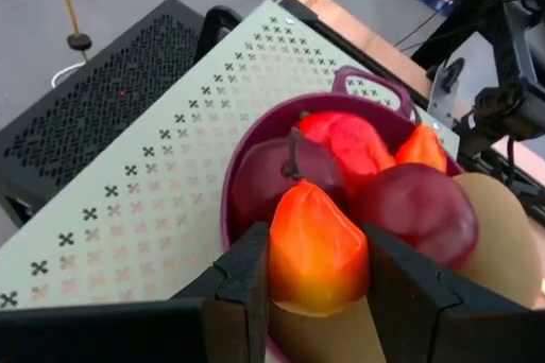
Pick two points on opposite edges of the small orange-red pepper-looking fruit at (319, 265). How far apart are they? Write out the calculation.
Physical size ≈ 3.5 cm
Opposite edges: (319, 188), (319, 316)
Apparent size = 316 - 188 = 128 px
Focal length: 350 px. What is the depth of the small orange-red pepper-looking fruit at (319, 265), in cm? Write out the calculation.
Depth = focal length * physical size / apparent size = 350 * 3.5 / 128 = 9.6 cm
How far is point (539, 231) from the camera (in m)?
0.576
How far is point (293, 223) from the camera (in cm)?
9.5
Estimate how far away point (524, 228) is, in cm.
14.9
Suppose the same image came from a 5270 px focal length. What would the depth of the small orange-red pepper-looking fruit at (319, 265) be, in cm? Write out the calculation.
Depth = focal length * physical size / apparent size = 5270 * 3.5 / 128 = 144.1 cm
